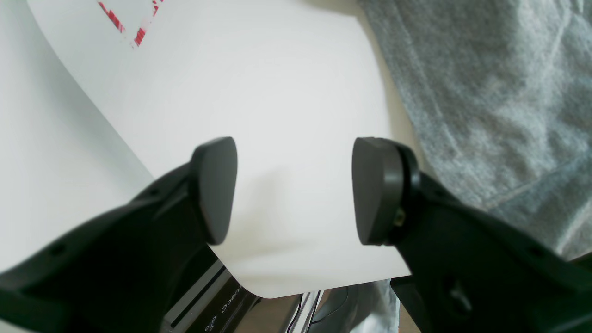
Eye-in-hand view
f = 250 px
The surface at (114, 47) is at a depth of 296 mm.
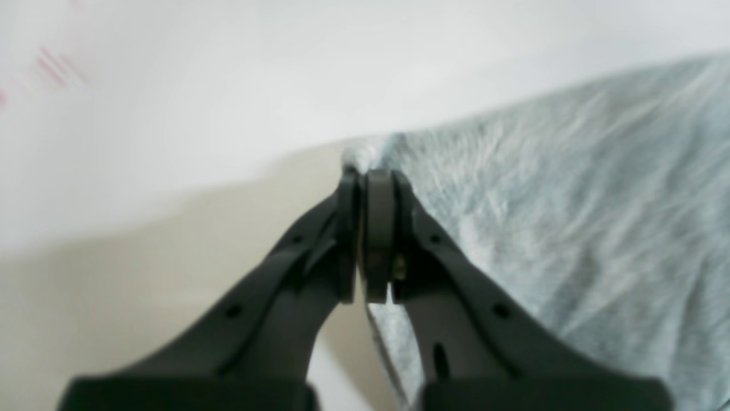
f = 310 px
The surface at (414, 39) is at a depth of 129 mm.
